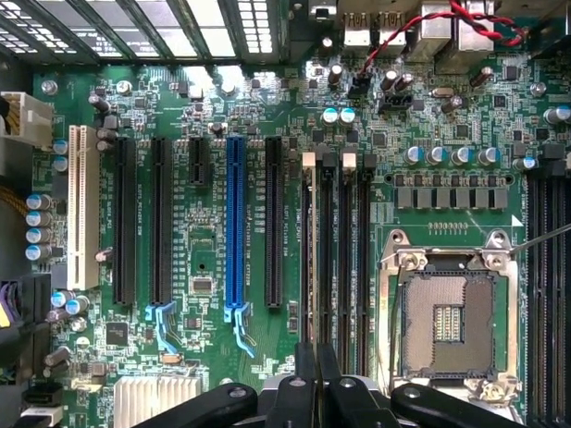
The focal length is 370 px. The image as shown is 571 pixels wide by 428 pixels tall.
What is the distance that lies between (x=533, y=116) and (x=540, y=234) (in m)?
0.066

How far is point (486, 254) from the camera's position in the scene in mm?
195

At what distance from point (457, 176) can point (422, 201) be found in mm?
26

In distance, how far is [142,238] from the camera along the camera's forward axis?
201 mm

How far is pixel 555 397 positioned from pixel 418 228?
4.59 inches

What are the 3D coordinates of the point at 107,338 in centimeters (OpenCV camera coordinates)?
(-9.8, 6.9, 19.9)

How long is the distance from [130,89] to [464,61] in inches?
7.04

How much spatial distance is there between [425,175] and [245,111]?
0.105 metres

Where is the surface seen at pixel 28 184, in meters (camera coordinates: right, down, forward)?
(-0.145, -0.017, 0.203)

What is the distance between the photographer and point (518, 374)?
19.7 cm

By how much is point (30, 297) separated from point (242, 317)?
109 mm

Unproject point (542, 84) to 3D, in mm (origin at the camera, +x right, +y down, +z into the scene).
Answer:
(141, -71, 198)

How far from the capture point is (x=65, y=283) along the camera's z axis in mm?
198

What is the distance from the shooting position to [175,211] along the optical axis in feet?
0.662

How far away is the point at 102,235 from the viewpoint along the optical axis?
0.658 ft

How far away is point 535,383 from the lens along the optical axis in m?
0.194

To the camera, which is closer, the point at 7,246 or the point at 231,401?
the point at 231,401

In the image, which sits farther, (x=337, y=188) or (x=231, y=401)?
(x=337, y=188)

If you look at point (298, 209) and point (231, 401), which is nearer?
point (231, 401)

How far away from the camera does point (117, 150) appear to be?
0.636 feet

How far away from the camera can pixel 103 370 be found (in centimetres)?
19.9
